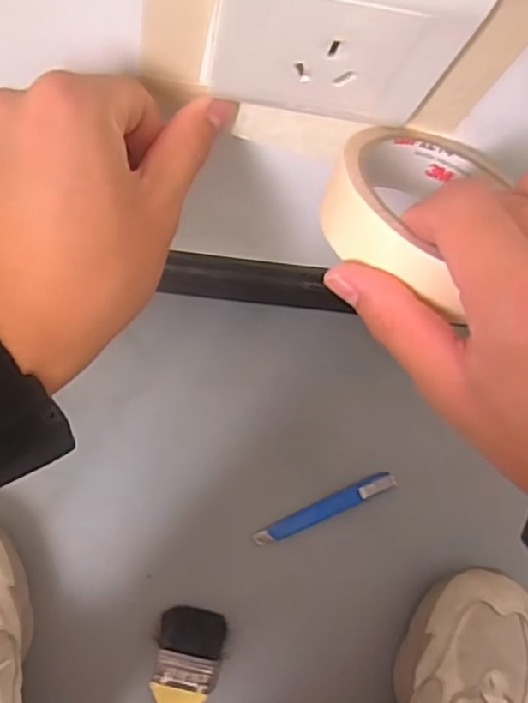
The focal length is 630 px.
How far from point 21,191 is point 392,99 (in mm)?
148

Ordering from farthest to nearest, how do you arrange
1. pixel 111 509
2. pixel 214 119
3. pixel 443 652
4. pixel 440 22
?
pixel 111 509
pixel 443 652
pixel 214 119
pixel 440 22

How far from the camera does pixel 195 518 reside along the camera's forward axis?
0.527 metres

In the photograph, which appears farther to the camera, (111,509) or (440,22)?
(111,509)

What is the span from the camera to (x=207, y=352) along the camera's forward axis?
0.535 m

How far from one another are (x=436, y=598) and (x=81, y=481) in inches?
12.20

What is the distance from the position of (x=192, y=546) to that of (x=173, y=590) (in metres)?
0.039

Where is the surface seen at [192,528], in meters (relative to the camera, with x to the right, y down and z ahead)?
(-0.061, 0.150, 0.525)

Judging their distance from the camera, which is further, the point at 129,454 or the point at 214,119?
the point at 129,454

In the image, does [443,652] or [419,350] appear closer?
[419,350]

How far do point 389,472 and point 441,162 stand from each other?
31.1cm

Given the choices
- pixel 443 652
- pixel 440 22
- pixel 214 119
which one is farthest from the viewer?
pixel 443 652

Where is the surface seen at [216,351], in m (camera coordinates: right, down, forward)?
(-0.041, 0.000, 0.533)

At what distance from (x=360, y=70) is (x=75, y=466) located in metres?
0.405

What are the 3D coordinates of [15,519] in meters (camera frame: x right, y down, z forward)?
(-0.209, 0.142, 0.512)

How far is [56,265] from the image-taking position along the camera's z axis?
9.01 inches

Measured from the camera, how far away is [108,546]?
1.705ft

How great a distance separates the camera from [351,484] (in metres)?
0.540

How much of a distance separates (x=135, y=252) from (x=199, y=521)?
0.333 m

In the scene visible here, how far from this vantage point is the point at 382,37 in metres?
0.228

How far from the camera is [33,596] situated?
0.508 m

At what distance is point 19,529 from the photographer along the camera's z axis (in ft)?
1.681

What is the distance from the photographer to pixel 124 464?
0.531 metres
